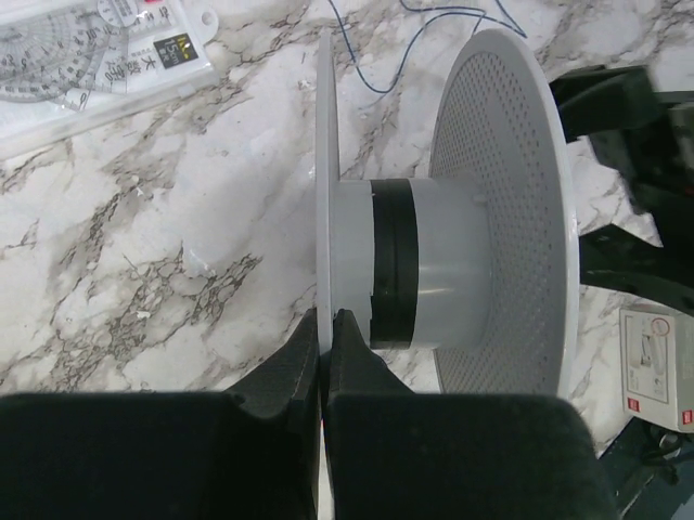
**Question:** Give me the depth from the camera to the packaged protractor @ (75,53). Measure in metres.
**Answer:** 0.280

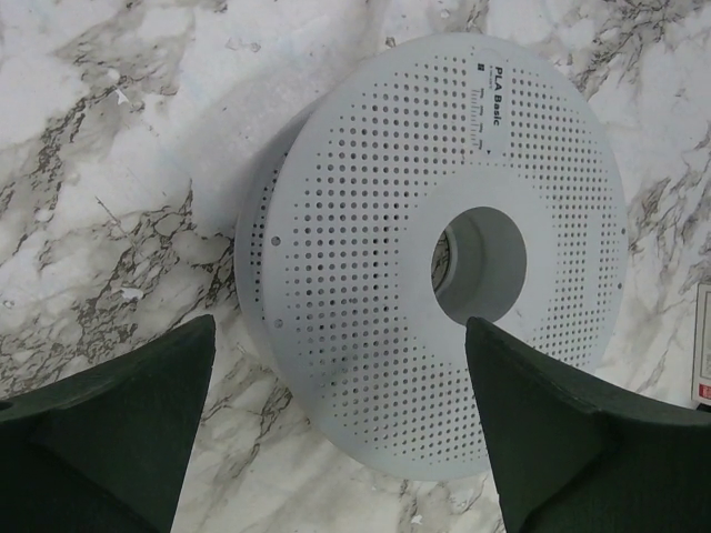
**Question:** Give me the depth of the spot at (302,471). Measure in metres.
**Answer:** 0.244

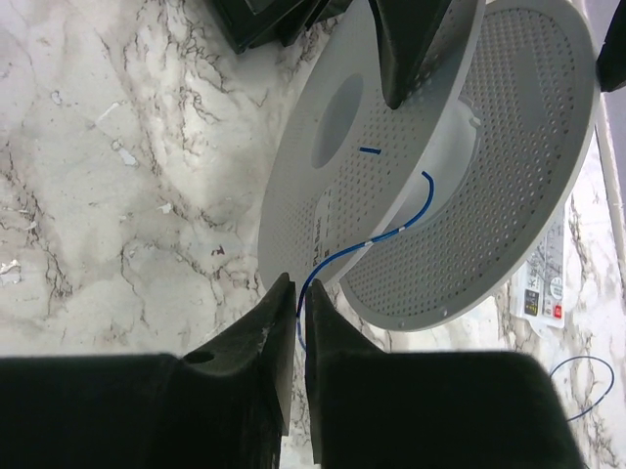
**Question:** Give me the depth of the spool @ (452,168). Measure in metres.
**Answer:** 0.186

